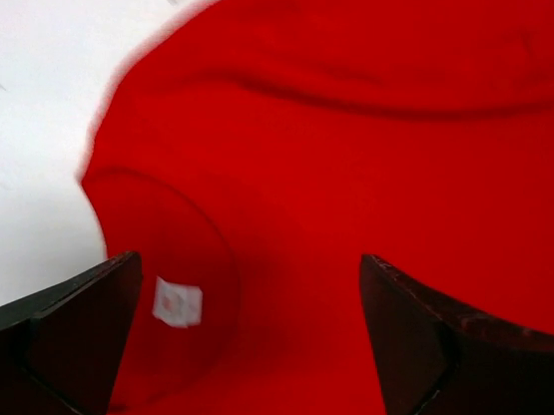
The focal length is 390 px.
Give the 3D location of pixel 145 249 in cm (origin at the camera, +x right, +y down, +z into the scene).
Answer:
(-8.0, 2.6, 23.3)

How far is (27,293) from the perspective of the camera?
0.22 m

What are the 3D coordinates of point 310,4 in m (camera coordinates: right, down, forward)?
(0.022, -0.130, 0.253)

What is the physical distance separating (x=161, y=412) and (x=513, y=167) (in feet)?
0.96

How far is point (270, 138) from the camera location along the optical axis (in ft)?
0.82

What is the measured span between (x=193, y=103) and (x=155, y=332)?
14.3 cm

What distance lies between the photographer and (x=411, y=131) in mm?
270

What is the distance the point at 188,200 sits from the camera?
9.34 inches

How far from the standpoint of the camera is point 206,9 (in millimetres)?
239

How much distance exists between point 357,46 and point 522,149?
142mm

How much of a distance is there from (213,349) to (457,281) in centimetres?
17.5

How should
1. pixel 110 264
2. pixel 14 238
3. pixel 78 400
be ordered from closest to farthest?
pixel 78 400 < pixel 110 264 < pixel 14 238

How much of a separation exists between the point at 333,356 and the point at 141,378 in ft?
0.41

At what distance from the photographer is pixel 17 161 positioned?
21.8cm

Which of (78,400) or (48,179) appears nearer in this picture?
(78,400)

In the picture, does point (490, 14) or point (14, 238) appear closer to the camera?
point (14, 238)

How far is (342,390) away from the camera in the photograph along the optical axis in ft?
0.85

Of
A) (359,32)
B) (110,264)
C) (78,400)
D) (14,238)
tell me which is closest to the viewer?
(78,400)

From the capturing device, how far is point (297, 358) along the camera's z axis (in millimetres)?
253

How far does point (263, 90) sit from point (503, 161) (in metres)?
0.18

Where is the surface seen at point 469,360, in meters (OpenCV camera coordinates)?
(0.034, 0.027, 0.070)

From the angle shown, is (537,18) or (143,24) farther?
(537,18)

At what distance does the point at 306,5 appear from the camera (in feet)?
0.83
